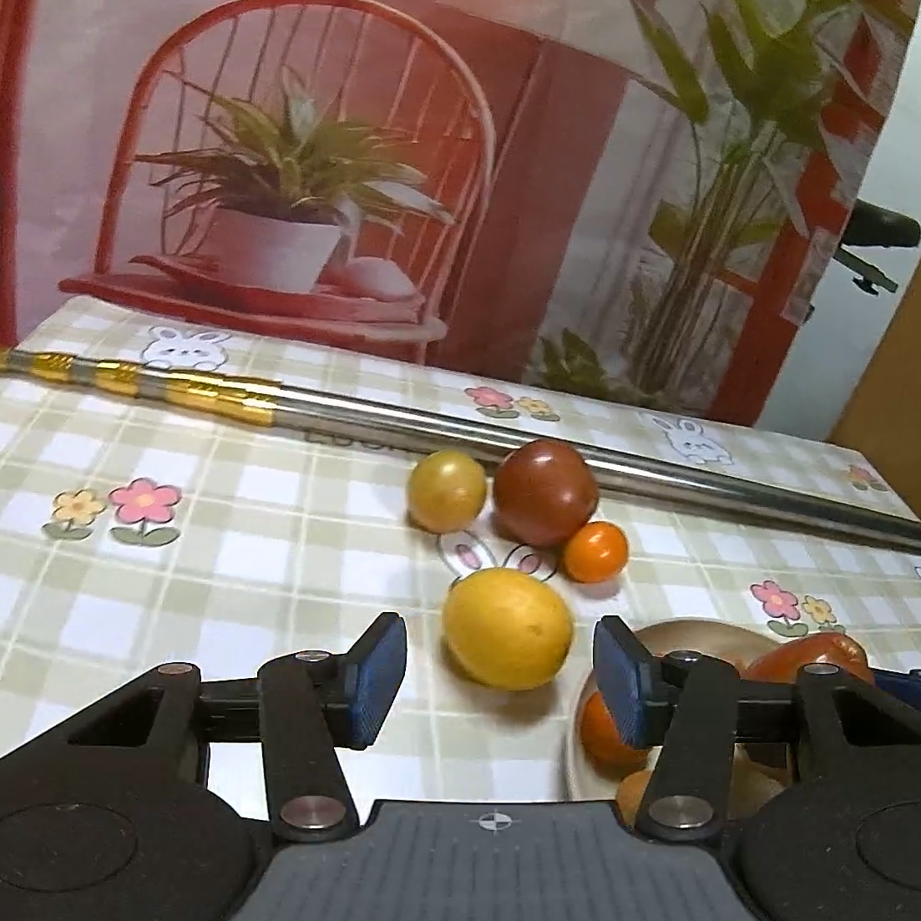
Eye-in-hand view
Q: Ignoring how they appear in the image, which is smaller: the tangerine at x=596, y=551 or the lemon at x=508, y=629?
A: tangerine
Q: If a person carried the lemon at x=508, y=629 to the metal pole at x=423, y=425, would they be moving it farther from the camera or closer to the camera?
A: farther
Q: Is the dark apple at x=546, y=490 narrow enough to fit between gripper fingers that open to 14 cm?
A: yes
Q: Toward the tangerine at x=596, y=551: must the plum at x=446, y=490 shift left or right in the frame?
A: right
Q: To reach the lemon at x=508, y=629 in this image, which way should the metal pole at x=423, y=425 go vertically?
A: down
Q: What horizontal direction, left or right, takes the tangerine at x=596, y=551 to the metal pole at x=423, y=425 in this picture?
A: left
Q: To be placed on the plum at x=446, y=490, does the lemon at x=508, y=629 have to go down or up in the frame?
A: up
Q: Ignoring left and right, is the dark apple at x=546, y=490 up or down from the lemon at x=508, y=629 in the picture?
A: up
